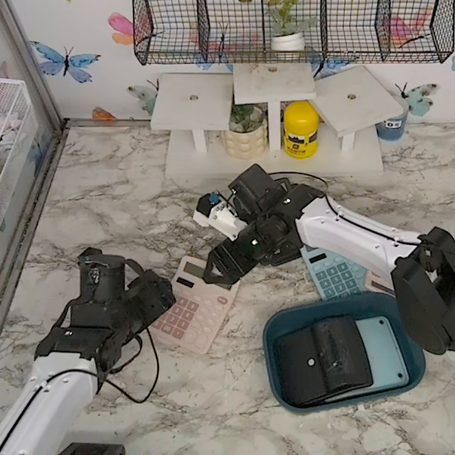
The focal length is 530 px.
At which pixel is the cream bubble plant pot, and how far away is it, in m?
(246, 136), 1.100 m
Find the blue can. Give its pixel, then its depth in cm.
(392, 129), 116.8 cm
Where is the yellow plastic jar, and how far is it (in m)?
(301, 120), 1.072 m
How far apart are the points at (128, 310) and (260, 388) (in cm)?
26.7
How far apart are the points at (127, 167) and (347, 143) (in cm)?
48.1
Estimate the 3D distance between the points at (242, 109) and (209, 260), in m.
0.37
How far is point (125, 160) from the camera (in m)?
1.17
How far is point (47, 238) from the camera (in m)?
1.04
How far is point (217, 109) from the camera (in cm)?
104.0
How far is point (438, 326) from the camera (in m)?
0.61
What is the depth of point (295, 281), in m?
0.98
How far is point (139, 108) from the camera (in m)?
1.23
